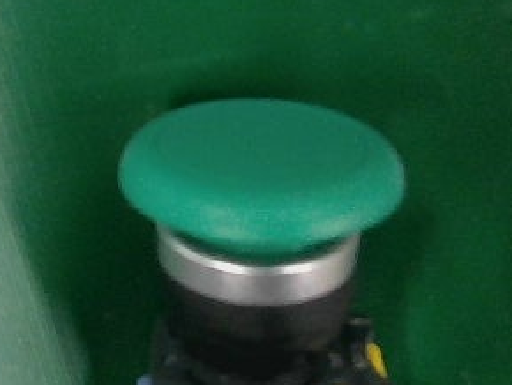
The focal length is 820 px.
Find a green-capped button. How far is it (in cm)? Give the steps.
Pixel: (251, 177)
Endpoints: (120, 178), (403, 178)
Size in the image = 403 - 120 = 283 px
Real size ≈ 3.9 cm
Distance from the camera = focal length * real size / size in the image = 820 * 3.9 / 283 = 11.3 cm
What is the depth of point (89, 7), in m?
0.124
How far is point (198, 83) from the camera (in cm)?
12.8
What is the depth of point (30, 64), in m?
0.127
